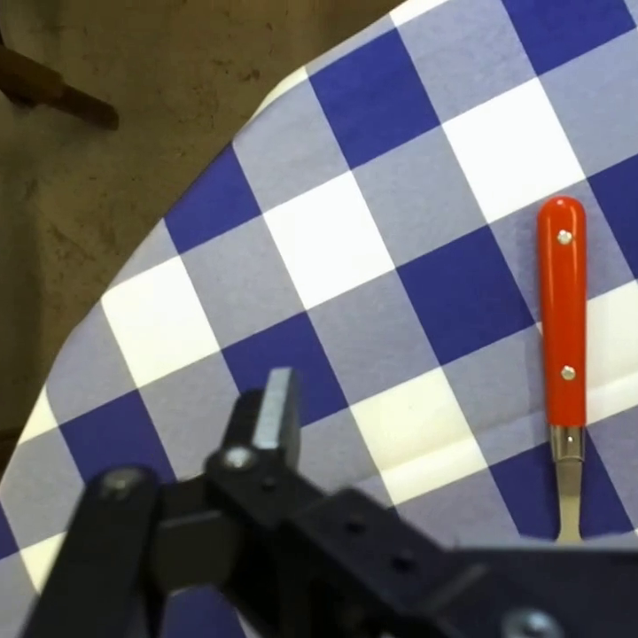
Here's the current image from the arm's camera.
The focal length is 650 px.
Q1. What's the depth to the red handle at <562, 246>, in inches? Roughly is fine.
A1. About 9 in.

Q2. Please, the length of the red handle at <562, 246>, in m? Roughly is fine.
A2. Looks like 0.09 m.

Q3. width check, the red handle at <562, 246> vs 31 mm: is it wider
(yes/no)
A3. No.

